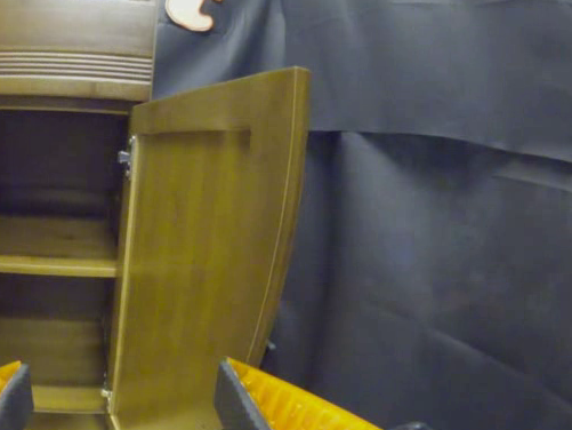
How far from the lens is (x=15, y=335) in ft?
1.873

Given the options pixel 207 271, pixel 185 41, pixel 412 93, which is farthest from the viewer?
pixel 185 41

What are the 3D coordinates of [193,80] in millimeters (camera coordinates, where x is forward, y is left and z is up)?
(978, 239, 446)

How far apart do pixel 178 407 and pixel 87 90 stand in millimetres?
378

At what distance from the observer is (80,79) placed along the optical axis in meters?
0.330

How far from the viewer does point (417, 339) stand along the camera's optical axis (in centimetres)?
73.6

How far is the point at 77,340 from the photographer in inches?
25.12

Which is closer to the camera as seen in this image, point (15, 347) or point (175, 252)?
point (175, 252)

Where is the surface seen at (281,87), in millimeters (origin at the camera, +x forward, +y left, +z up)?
(172, -2, 70)

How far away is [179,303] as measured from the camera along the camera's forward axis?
269mm

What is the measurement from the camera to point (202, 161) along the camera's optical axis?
0.799ft

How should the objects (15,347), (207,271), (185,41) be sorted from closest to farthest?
(207,271)
(15,347)
(185,41)

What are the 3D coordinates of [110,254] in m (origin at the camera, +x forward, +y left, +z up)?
(0.458, 0.241, -0.063)

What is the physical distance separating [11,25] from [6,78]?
77 mm

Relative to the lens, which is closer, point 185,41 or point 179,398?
point 179,398

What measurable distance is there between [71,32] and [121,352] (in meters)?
0.471

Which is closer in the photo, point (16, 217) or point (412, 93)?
point (16, 217)

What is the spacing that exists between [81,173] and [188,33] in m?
0.598

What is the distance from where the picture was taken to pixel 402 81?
776 millimetres

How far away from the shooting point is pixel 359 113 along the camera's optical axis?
89.8cm

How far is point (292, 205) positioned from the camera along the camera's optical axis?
0.173 m

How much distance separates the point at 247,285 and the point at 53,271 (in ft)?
1.017

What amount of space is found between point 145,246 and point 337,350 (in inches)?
28.83
